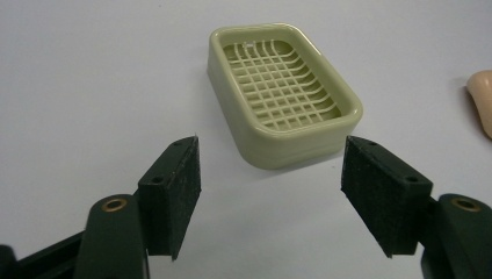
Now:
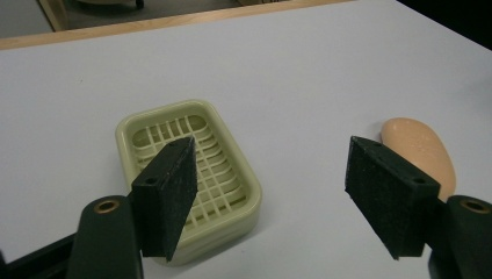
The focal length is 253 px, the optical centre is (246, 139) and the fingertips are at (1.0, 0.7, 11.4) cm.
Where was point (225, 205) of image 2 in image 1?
[317, 116]
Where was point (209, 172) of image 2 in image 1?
[299, 90]
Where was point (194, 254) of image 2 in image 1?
[286, 159]
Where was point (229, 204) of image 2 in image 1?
[321, 117]
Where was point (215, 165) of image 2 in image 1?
[304, 85]
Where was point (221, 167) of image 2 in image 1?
[310, 88]
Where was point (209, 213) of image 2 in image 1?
[301, 118]
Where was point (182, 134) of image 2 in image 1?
[268, 56]
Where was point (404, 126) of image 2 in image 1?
out of view
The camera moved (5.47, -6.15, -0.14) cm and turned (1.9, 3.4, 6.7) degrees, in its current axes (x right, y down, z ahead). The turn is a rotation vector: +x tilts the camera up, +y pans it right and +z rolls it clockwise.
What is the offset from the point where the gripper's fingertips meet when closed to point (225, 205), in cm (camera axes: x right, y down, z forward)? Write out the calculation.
In image 1: (317, 116)
Lens distortion: small
Without the rotation = (317, 116) rotated by (-1.9, -3.4, -6.7) degrees = (298, 118)
Shift in y = 118 - 205 = -87 px
Pixels from centre = 118 - 139 = -21 px
Depth = (focal length * move down - pixels from centre * move ahead) / shift = (253 * (-6.15) - (-21) * (-0.14)) / (-87) = (-1555.95 - 2.94) / (-87) = -1558.89 / (-87) = 17.9 cm
Right of the camera = (x - centre x) * depth / focal length = (225 - 246) * 17.9 / 253 = -1.5 cm
Down from the camera = (y - centre y) * depth / focal length = (205 - 139) * 17.9 / 253 = 4.7 cm
From the fingertips = (right, down, depth) - fingertips = (-1.5, 4.7, 17.9) - (1.0, 0.7, 11.4) = (-2.5, 4.0, 6.5) cm
If I closed now, would that point be between the fingertips? no
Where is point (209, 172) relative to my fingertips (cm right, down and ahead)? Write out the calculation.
In image 1: (299, 90)
Lens distortion: small
Without the rotation = (299, 90) rotated by (-1.9, -3.4, -6.7) degrees = (278, 94)
Shift in y = 94 - 172 = -78 px
Pixels from centre = 94 - 139 = -45 px
Depth = (focal length * move down - pixels from centre * move ahead) / shift = (253 * (-6.15) - (-45) * (-0.14)) / (-78) = (-1555.95 - 6.3) / (-78) = -1562.25 / (-78) = 20.0 cm
Right of the camera = (x - centre x) * depth / focal length = (209 - 246) * 20.0 / 253 = -2.9 cm
Down from the camera = (y - centre y) * depth / focal length = (172 - 139) * 20.0 / 253 = 2.6 cm
From the fingertips = (right, down, depth) - fingertips = (-2.9, 2.6, 20.0) - (1.0, 0.7, 11.4) = (-3.9, 1.9, 8.6) cm
If I closed now, would that point be between the fingertips? no
